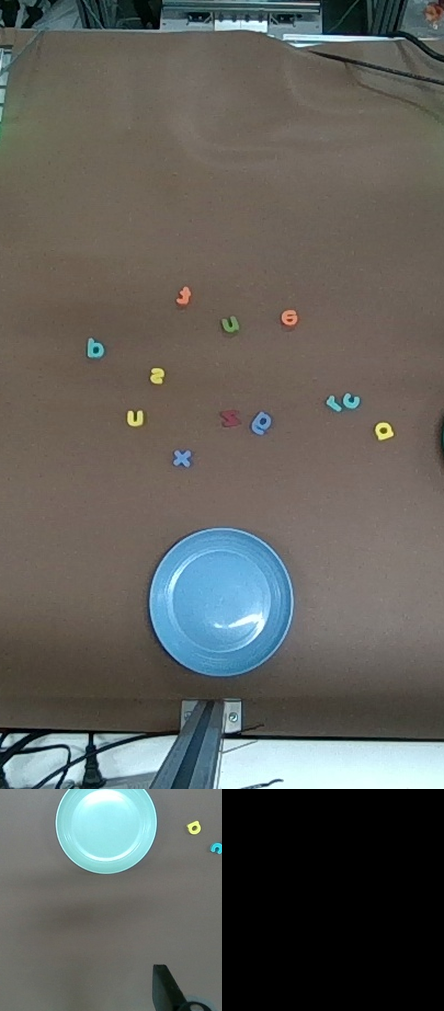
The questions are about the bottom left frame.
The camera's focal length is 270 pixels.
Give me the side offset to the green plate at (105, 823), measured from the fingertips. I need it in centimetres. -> Right by 3.8 centimetres.
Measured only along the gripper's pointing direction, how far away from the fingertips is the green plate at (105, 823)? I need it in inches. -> Around 15.2 inches.
